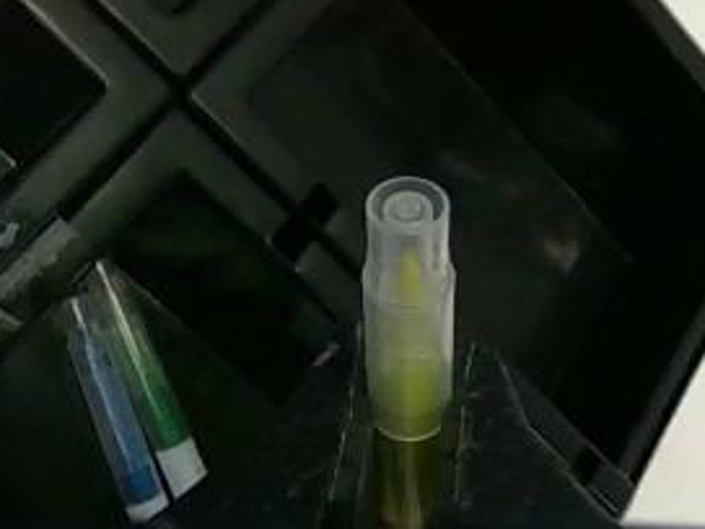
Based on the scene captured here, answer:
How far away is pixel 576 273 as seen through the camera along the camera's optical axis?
33.9 cm

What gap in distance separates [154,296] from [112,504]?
5.2cm

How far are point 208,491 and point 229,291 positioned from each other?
143mm

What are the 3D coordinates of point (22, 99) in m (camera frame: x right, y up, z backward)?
(-0.069, 0.035, -0.220)

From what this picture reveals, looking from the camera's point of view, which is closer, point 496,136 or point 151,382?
point 151,382

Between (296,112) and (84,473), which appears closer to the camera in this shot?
(84,473)

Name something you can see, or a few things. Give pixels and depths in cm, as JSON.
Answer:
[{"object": "thin yellow-green pen", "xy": [403, 299], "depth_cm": 10.5}, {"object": "green pen", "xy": [138, 392], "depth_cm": 25.8}]

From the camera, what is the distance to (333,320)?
21.2cm

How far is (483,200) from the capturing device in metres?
0.325

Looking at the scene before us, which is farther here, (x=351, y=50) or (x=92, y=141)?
(x=351, y=50)

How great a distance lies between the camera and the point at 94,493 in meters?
0.257

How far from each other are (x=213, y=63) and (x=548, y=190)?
164 mm

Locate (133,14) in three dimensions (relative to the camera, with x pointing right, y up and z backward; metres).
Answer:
(-0.041, 0.047, -0.195)

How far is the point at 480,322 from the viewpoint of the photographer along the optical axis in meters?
0.319

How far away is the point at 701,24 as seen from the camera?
0.382 meters

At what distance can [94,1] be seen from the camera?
0.192 metres

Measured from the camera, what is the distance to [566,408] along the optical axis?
1.043 ft
